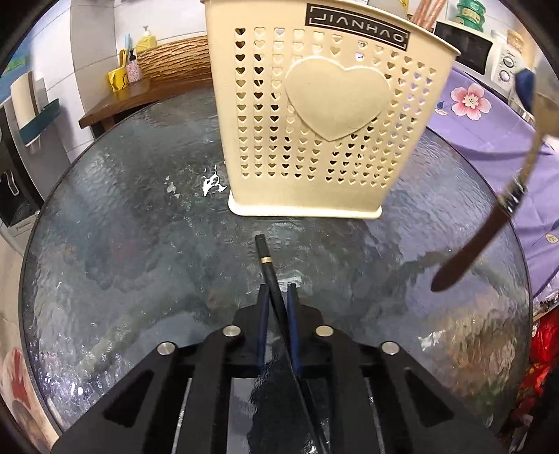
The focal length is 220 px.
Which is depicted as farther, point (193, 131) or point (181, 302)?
point (193, 131)

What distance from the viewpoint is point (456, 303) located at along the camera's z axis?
13.2 centimetres

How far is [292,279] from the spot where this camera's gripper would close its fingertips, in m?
0.015

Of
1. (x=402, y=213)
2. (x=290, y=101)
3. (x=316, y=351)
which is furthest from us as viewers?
(x=402, y=213)

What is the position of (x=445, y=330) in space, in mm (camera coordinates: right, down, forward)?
(131, 76, 118)

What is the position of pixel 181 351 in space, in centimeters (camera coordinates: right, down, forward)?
(-3.7, 4.4, 6.7)

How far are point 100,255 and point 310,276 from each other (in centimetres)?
17.8

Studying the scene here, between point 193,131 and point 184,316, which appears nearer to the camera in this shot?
point 184,316

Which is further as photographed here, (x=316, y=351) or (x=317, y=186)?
(x=317, y=186)

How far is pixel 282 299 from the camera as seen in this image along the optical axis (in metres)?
0.125

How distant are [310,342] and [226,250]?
9.8 centimetres

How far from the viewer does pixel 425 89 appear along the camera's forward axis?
0.080 meters

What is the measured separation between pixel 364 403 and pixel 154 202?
211mm

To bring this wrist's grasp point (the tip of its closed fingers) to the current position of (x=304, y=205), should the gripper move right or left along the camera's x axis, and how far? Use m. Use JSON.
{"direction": "right", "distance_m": 0.019}

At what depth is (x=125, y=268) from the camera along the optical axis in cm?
13.5

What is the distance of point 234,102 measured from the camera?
0.311 feet

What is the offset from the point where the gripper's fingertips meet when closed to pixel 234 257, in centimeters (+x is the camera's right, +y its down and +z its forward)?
(-3.2, -1.9, 1.9)

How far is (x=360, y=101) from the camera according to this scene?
93 millimetres

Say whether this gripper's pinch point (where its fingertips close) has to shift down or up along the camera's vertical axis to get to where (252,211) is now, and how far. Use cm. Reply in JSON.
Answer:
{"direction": "up", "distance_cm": 5.3}

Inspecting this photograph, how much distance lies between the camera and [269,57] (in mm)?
75

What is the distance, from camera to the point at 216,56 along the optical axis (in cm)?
7.2

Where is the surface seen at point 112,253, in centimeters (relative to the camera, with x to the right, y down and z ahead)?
(-14.2, 1.5, 14.2)

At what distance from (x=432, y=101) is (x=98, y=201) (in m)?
0.313

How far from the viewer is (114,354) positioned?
9.6 cm

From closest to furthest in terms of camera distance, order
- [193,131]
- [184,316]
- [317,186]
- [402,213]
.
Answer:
[184,316] → [317,186] → [402,213] → [193,131]

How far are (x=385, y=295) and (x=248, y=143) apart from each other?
13.7 centimetres

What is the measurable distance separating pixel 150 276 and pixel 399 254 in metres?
0.197
